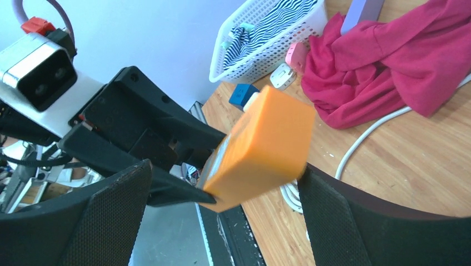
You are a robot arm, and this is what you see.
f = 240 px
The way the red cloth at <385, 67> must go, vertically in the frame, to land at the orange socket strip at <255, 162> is down.
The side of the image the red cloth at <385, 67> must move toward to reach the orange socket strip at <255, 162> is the left.
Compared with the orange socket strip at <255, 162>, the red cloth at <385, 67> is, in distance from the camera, farther.
